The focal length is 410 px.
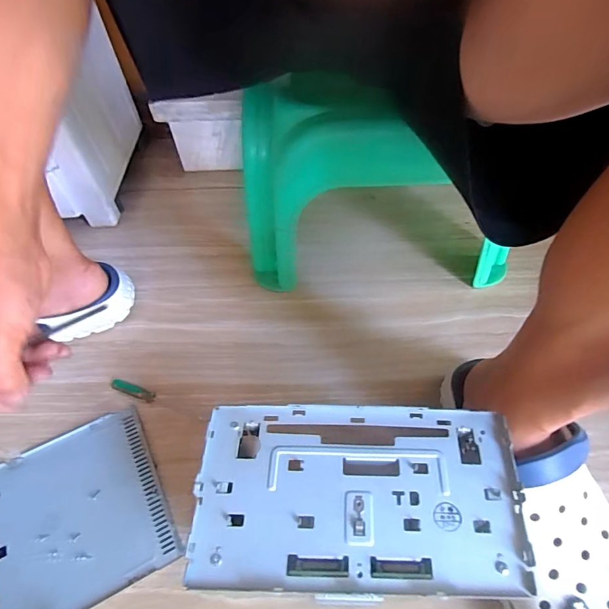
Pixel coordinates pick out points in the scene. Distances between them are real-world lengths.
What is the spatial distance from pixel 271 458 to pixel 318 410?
1.79 inches

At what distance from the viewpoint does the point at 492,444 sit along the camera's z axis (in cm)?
25.8

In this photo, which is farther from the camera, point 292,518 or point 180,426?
point 180,426

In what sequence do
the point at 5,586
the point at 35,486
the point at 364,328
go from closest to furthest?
the point at 5,586
the point at 35,486
the point at 364,328

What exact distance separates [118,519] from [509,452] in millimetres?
362

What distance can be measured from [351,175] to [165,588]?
1.450 feet

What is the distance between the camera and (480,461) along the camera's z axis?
25.3 centimetres

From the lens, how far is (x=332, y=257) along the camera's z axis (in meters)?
0.61

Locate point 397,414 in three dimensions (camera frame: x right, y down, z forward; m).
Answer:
(0.066, 0.078, 0.276)

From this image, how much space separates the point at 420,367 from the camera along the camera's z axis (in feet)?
1.58

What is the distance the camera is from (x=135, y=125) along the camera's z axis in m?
0.77

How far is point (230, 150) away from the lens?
0.76m

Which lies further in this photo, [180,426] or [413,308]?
[413,308]

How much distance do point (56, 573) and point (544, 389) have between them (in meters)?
0.44

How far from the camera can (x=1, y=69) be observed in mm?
287

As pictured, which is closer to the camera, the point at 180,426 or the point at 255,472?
the point at 255,472

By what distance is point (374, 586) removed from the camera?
0.21 m

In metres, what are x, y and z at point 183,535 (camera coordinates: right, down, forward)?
(-0.114, 0.222, 0.378)

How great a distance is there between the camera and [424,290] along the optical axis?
0.56 metres

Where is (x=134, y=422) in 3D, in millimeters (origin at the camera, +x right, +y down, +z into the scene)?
(-187, 134, 458)

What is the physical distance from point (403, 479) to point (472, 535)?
0.167ft

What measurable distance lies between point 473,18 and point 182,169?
24.19 inches

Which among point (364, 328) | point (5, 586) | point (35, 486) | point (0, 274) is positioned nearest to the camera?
point (0, 274)
